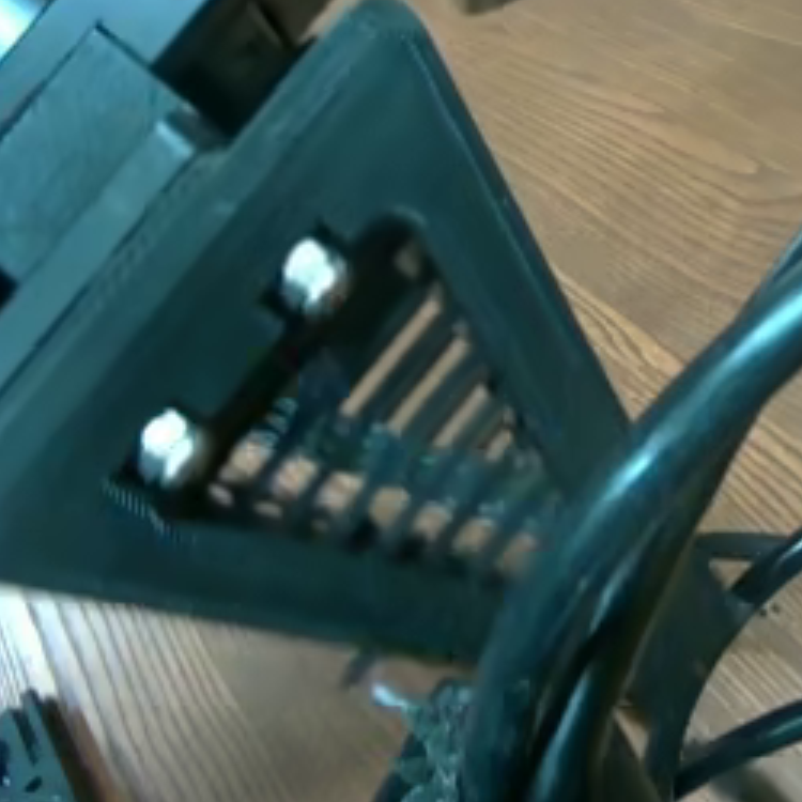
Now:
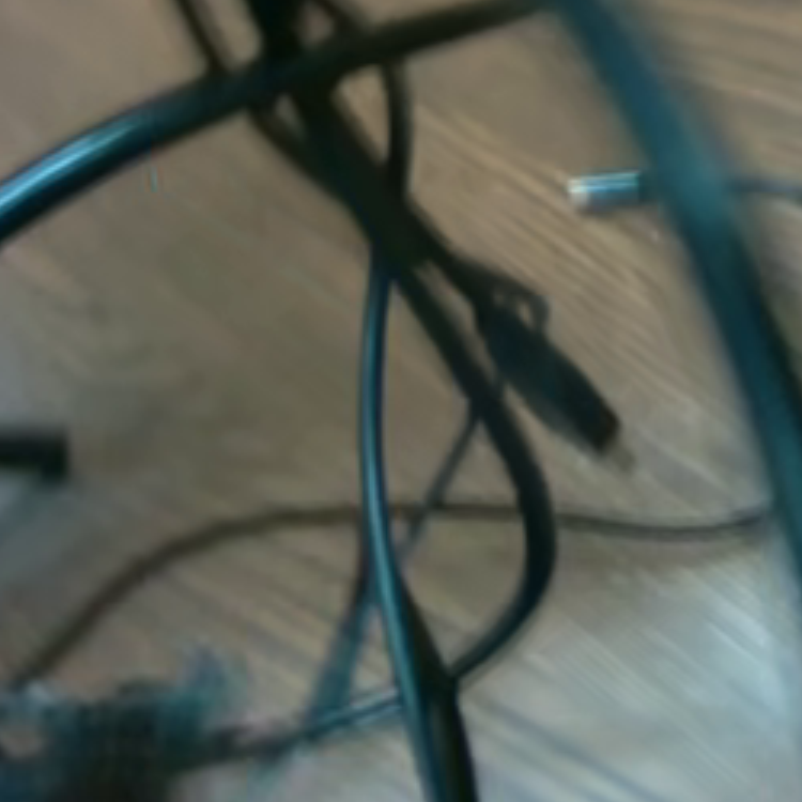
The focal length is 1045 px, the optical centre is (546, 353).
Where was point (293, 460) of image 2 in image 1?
hidden
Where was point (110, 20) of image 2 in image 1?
hidden
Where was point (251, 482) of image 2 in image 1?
hidden
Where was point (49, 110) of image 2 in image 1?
hidden
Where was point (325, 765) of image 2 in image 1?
out of view
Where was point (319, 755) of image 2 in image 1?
out of view
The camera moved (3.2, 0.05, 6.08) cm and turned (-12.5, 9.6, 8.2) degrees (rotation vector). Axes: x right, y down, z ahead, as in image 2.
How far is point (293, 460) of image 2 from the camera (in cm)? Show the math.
Same point in image 1: hidden, so can't triangulate
Depth by eye ≈ 43.2 cm
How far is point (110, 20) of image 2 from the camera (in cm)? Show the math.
Same point in image 1: hidden, so can't triangulate
Depth by eye ≈ 54.3 cm
